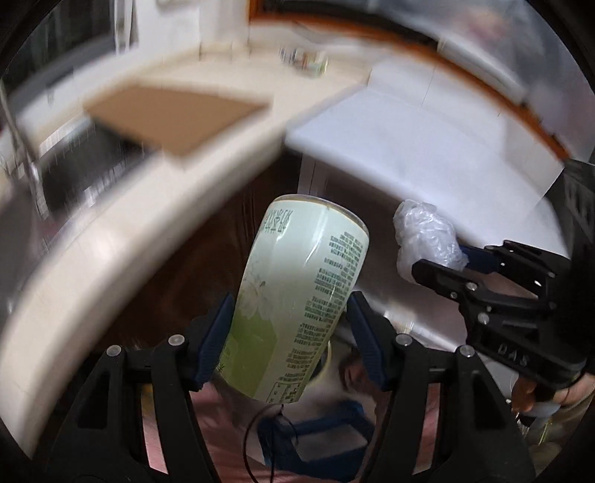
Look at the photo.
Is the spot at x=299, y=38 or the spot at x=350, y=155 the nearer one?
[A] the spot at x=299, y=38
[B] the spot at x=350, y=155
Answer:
B
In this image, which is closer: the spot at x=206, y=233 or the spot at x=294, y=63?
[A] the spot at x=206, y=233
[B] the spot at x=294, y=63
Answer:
A
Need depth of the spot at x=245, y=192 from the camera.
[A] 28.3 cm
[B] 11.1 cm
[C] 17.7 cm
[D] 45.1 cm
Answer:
A
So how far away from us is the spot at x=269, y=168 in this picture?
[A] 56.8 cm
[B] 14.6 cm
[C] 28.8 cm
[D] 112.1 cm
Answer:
C
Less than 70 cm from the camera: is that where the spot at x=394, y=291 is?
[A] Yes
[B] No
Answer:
A
